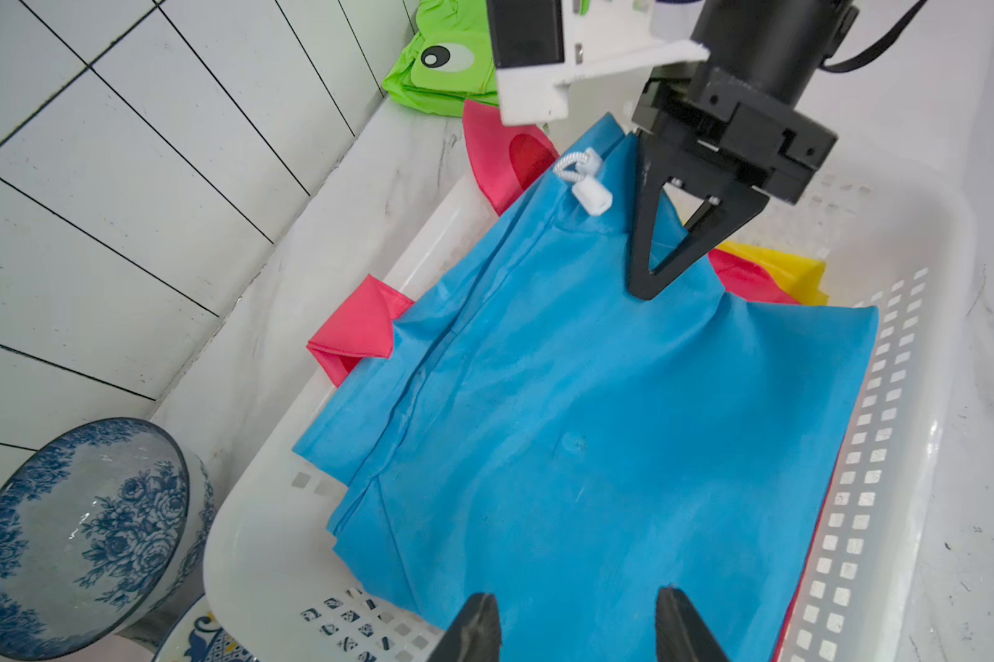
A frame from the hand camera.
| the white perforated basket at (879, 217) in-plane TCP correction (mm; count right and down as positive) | +201, -51 |
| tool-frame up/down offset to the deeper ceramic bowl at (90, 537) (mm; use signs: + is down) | +122 |
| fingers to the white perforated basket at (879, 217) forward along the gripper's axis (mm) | 211 |
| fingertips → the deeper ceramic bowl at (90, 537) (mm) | 350 |
